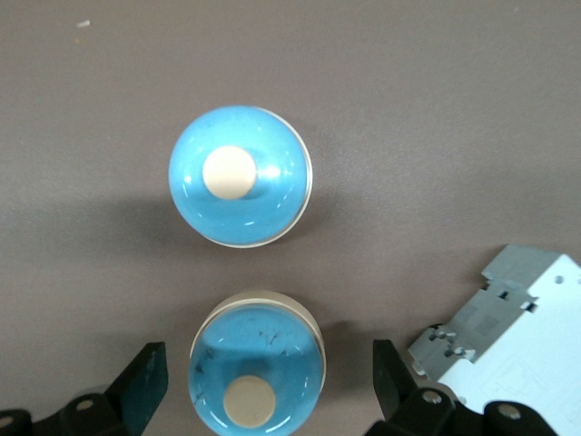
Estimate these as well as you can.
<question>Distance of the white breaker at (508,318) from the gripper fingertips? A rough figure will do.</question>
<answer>about 10 cm</answer>
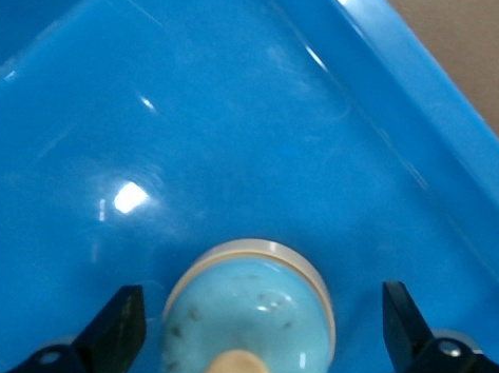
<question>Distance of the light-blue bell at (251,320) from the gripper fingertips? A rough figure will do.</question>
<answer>about 4 cm</answer>
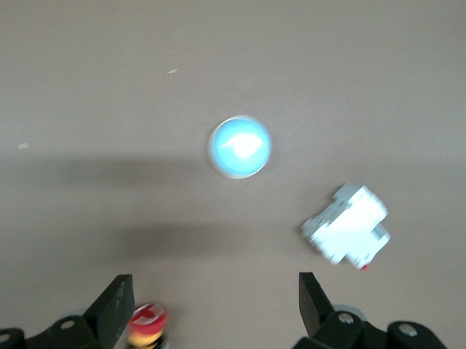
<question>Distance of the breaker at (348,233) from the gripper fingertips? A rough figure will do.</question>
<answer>about 18 cm</answer>
